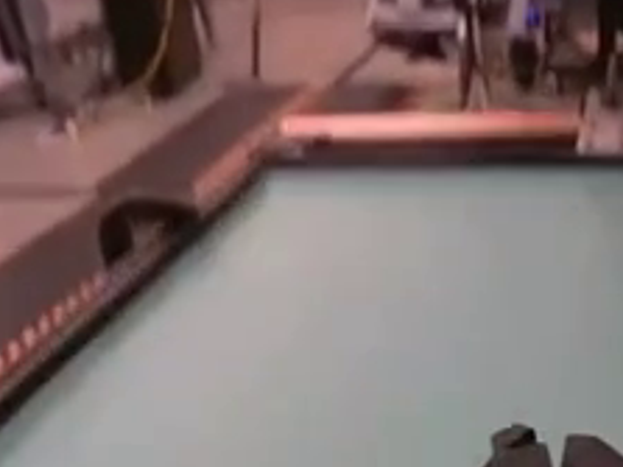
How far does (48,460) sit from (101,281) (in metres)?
0.171

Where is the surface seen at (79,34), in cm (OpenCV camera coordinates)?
(-92.3, -80.4, 401.8)

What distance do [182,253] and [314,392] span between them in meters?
0.207

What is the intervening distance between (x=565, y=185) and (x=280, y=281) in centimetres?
21.2

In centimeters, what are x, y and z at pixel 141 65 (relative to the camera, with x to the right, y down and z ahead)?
(-66.2, -66.8, 390.0)

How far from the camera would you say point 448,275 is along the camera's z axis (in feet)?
1.771

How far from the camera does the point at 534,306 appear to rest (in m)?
0.490

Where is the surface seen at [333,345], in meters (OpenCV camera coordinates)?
(0.013, 0.061, 0.493)

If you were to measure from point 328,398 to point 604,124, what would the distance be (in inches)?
13.83

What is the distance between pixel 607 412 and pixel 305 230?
28.1cm

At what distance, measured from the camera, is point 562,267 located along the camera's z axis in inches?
20.54

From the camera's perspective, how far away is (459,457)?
0.393 meters

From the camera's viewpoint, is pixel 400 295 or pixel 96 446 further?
pixel 400 295

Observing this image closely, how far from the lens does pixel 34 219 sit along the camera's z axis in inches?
112.54

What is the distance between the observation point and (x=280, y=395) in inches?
18.18

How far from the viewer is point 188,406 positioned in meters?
0.467

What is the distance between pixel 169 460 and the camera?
1.420 feet

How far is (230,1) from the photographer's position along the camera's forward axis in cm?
454.5
